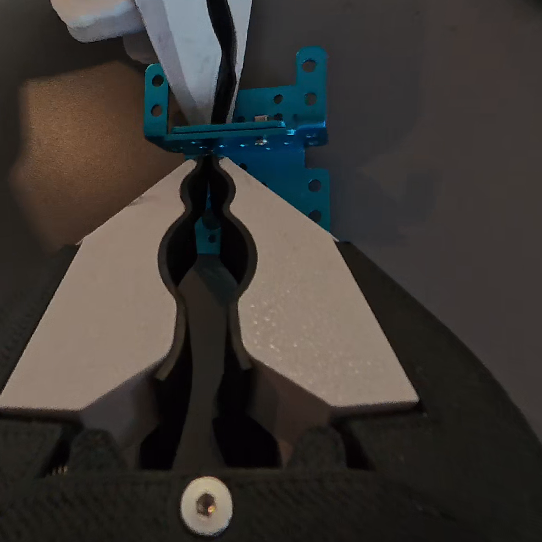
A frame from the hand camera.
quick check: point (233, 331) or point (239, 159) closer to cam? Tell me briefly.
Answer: Looks like point (233, 331).
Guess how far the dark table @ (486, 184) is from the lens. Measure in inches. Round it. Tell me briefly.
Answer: I'd estimate 6in.
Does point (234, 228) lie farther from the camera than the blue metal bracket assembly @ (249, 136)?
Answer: No.
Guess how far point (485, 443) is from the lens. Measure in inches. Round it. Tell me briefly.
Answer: About 3in from the camera.
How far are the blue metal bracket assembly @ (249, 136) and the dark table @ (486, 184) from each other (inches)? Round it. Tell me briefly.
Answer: 3in or so.
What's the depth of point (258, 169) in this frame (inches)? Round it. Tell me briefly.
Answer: 6in from the camera.
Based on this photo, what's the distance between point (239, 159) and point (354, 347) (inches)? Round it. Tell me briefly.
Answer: My estimate is 3in.
